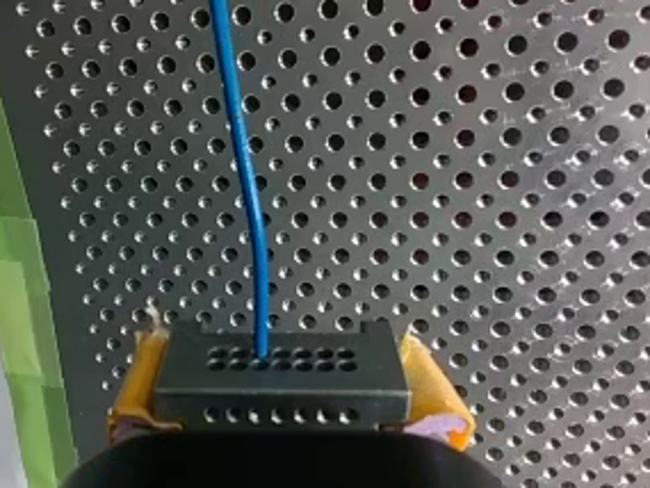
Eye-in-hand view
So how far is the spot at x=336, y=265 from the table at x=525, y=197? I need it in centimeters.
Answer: around 9.8 centimeters
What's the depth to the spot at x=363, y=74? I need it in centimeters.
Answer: around 31.9 centimeters
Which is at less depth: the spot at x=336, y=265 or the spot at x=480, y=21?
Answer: the spot at x=480, y=21
